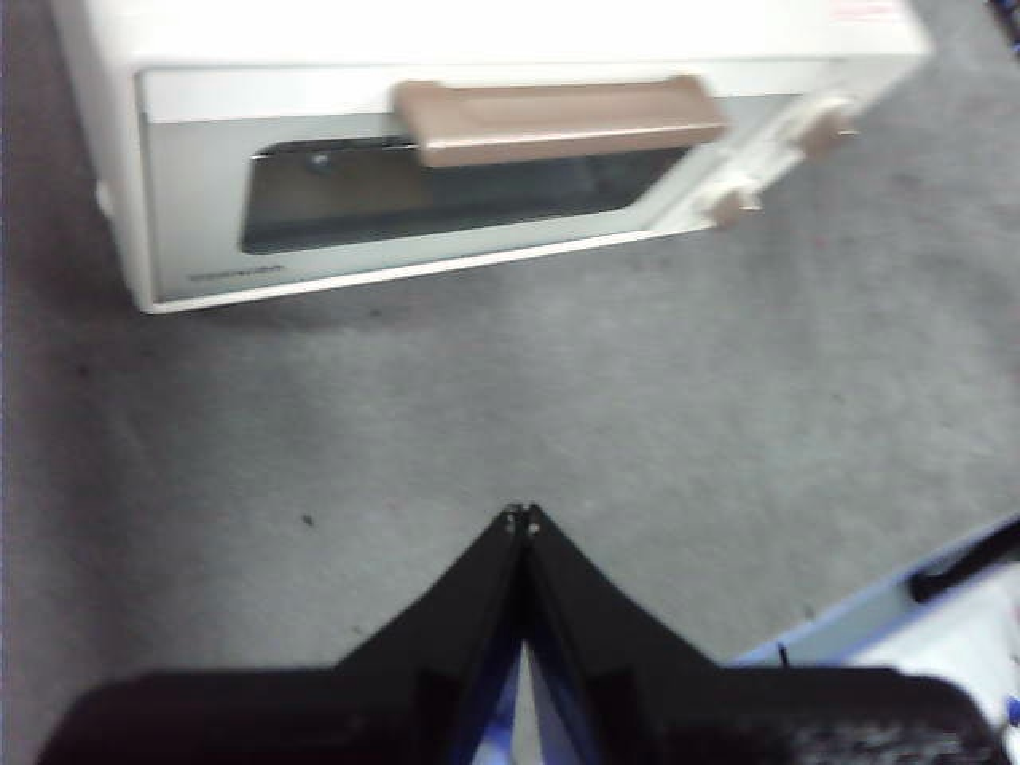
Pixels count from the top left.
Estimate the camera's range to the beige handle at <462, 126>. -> 23 cm
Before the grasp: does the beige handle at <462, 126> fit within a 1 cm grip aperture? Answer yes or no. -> No
